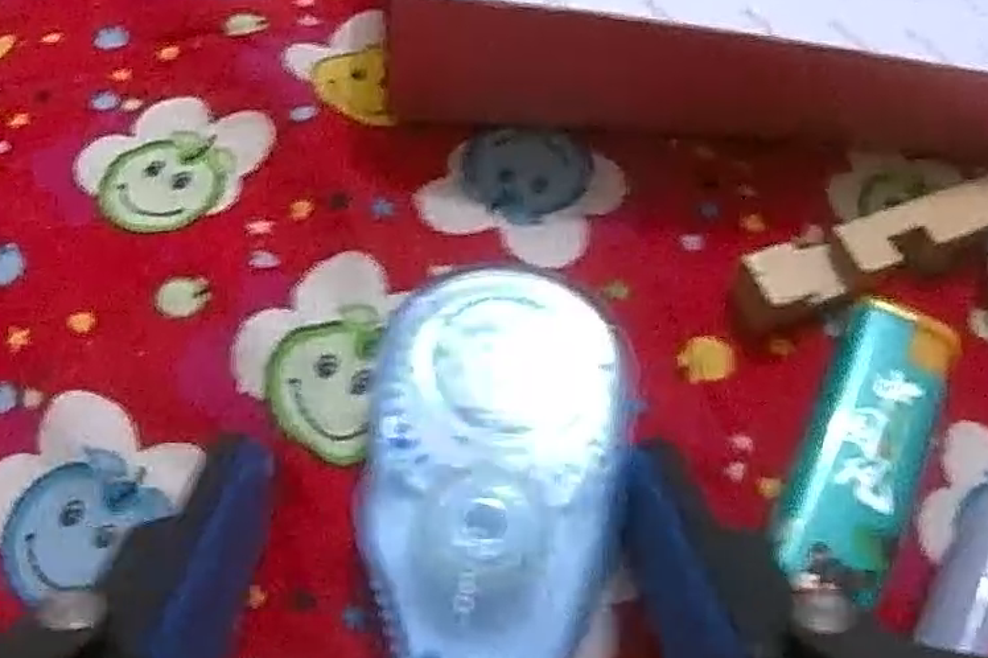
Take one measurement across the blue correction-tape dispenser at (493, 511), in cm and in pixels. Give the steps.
True span: about 3.7 cm
Edges: (360, 494), (617, 528)
Span in pixels = sqrt((617 - 360)^2 + (528 - 494)^2) = 259 px
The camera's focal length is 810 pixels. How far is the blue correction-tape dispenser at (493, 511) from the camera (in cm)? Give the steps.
Distance = focal length * true span / span in pixels = 810 * 3.7 / 259 = 11.6 cm
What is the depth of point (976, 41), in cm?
19.9
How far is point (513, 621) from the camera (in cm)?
10.0
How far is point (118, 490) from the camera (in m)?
0.117
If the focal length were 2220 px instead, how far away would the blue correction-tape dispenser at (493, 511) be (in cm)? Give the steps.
Distance = focal length * true span / span in pixels = 2220 * 3.7 / 259 = 31.7 cm
